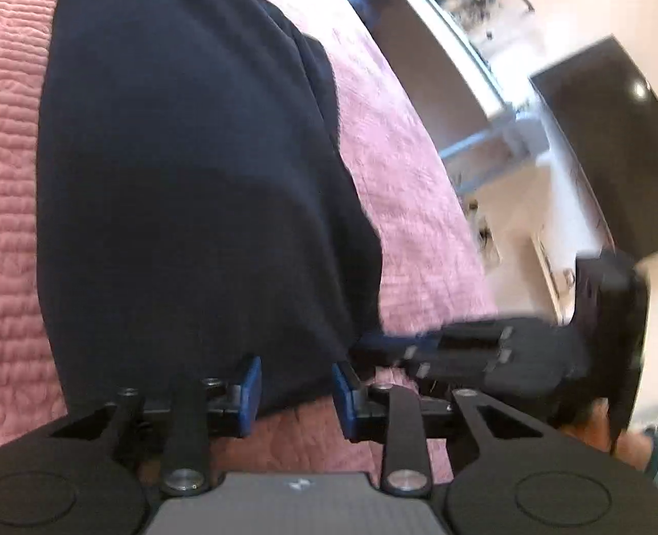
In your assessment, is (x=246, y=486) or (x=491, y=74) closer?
(x=246, y=486)

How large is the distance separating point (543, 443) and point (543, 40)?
2.108 metres

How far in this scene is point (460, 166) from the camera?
5.884 ft

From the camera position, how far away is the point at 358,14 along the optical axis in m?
1.665

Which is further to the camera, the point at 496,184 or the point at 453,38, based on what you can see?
the point at 496,184

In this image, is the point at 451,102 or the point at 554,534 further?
the point at 451,102

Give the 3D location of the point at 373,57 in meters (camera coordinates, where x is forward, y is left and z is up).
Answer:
(0.697, -0.096, 0.422)

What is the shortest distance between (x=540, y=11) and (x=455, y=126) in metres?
0.842

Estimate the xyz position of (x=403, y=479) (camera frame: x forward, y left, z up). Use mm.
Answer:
(62, -14, -38)

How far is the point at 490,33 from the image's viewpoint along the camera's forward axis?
5.344 feet

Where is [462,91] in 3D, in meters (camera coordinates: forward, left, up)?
(1.805, -0.717, 0.920)

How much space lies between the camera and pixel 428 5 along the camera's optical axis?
1.329m

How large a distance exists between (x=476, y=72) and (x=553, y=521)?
58.54 inches

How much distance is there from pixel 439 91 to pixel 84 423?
7.140 ft

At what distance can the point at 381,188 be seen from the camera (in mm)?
450

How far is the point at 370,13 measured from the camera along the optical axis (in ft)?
5.522

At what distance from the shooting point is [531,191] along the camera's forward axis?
160.3cm

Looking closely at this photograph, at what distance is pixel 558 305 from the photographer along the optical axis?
4.881 ft

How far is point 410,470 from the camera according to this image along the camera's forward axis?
0.212ft

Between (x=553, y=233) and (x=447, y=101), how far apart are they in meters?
0.875

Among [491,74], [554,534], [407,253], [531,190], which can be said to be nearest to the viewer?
[554,534]

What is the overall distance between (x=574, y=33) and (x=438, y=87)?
84.4cm

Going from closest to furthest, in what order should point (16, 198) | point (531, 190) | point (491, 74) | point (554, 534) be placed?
point (554, 534) → point (16, 198) → point (491, 74) → point (531, 190)
